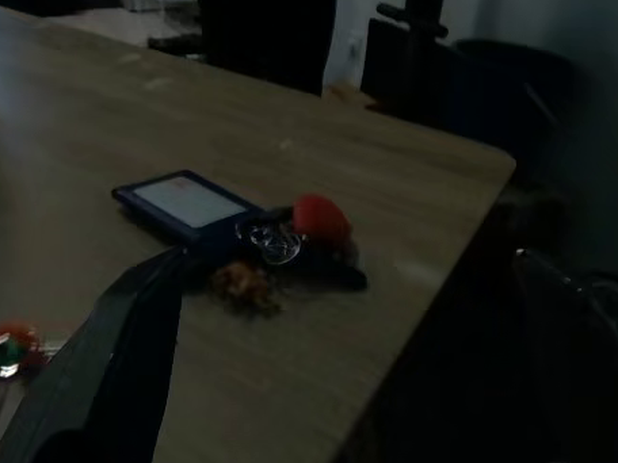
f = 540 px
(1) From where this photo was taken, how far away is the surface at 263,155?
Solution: 0.506 m.
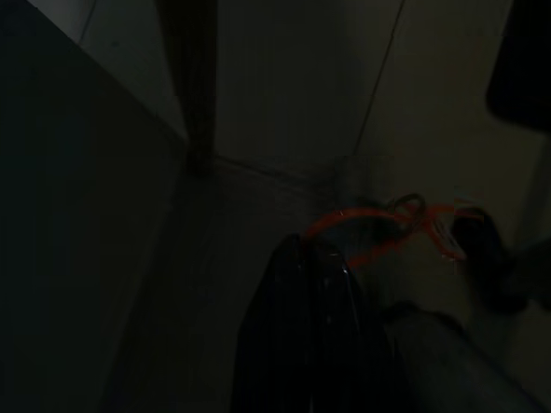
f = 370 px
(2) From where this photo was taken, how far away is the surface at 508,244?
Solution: 0.638 m.
